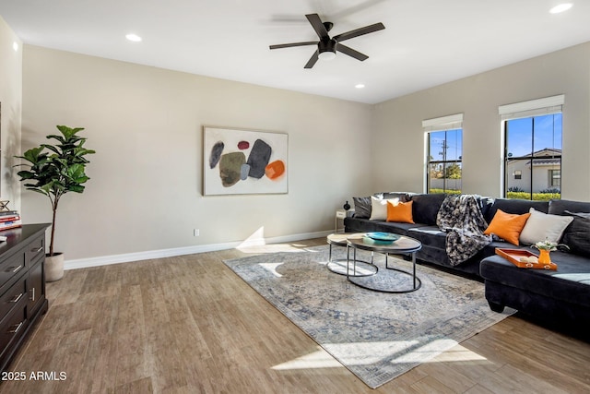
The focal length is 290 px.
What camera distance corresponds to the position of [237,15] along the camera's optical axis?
9.69 ft

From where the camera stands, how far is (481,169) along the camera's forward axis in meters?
4.63

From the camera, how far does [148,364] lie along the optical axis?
6.29ft

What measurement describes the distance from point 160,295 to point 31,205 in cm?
220

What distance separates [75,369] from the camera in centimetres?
187

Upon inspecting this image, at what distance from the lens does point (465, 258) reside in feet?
11.2

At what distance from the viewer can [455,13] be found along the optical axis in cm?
290

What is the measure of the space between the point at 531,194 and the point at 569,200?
0.80 m

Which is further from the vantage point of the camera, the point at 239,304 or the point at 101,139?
the point at 101,139

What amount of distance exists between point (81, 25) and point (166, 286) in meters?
2.98

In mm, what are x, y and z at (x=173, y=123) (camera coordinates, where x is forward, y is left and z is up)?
(4457, 1853, 1127)

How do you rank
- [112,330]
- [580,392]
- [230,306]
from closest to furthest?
[580,392] → [112,330] → [230,306]

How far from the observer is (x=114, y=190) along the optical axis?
4.09 meters

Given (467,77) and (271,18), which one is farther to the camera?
(467,77)

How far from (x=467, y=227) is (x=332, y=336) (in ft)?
8.86

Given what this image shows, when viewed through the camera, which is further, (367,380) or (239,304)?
(239,304)

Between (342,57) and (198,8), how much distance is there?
1.97m

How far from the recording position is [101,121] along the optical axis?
3.99 meters

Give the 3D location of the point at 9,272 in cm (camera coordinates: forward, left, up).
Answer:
(188, 184, -49)

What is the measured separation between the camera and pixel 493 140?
446 centimetres

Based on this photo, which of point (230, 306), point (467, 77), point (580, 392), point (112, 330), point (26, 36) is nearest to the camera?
point (580, 392)

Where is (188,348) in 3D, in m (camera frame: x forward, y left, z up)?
(2.11, 0.77, -1.09)

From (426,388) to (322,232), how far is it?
4328mm
